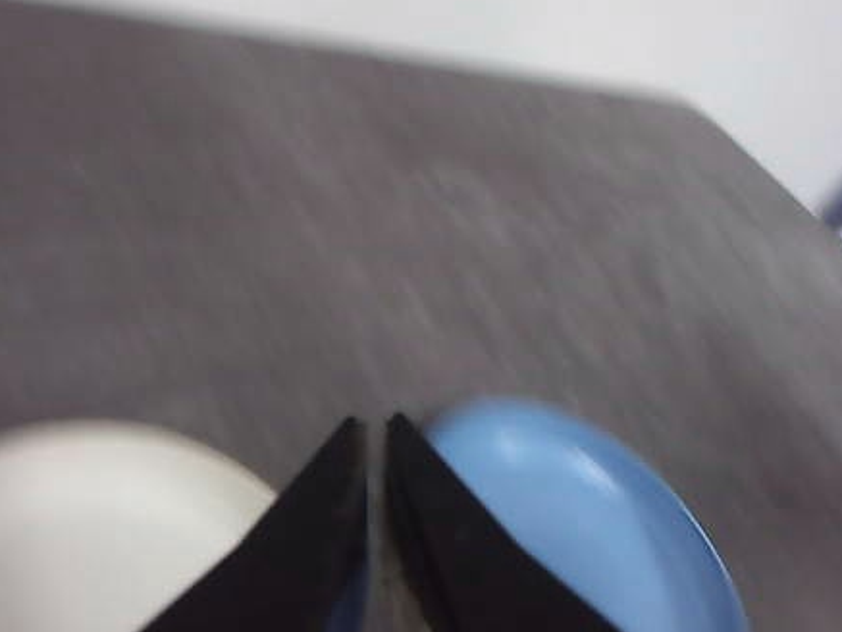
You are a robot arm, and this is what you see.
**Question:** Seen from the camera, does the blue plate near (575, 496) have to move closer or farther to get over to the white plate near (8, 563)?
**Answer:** Closer

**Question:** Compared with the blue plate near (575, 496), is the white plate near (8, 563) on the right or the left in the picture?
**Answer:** Left

